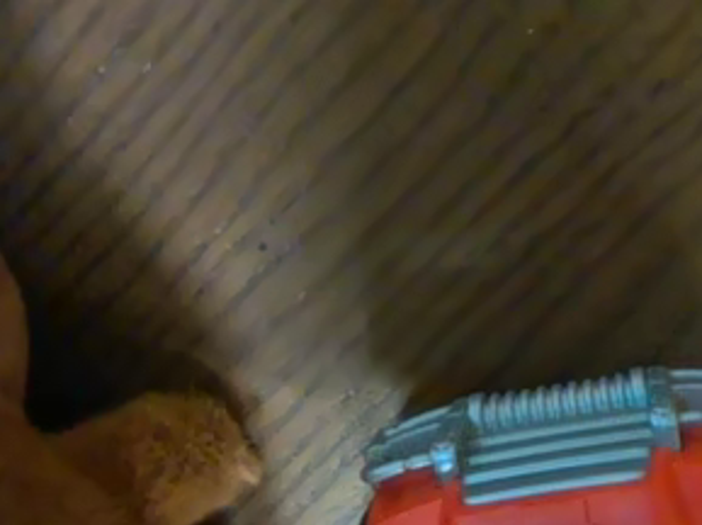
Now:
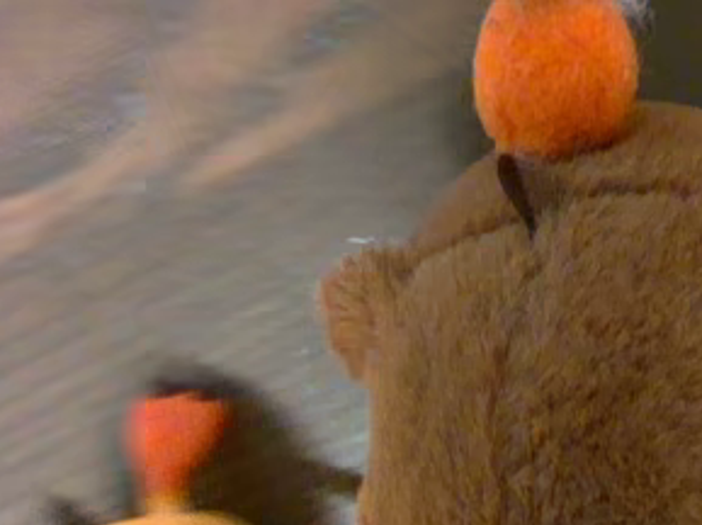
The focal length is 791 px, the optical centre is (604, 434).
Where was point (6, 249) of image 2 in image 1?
out of view
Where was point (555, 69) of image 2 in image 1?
out of view
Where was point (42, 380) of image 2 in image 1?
out of view
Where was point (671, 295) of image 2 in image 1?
out of view
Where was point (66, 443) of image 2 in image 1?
out of view
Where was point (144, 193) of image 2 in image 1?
out of view
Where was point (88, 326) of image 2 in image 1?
out of view
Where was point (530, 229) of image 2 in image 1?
out of view
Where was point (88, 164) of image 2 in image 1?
out of view
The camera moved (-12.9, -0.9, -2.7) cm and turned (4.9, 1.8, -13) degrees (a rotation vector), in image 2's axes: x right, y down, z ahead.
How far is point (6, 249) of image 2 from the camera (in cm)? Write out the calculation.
In image 1: out of view, so can't triangulate
Estimated depth ≈ 15.5 cm
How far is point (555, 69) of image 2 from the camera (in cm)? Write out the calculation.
In image 1: out of view, so can't triangulate
Estimated depth ≈ 10.1 cm
